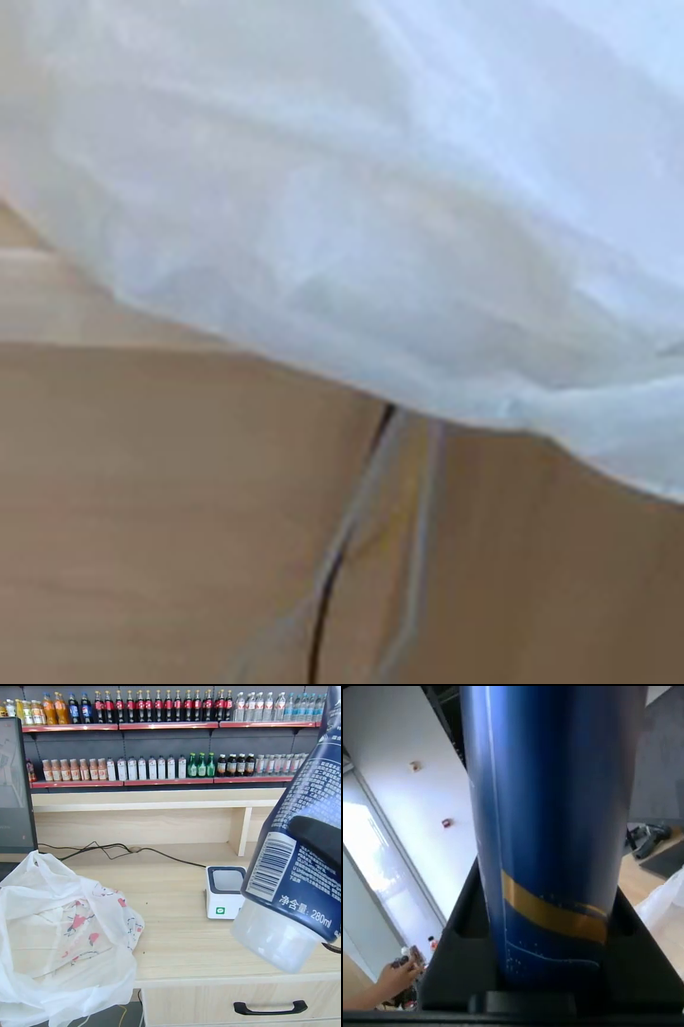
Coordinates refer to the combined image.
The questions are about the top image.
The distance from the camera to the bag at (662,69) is 0.227 m.
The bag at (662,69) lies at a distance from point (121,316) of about 0.094 m.
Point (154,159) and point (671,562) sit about 0.401 m from each other.
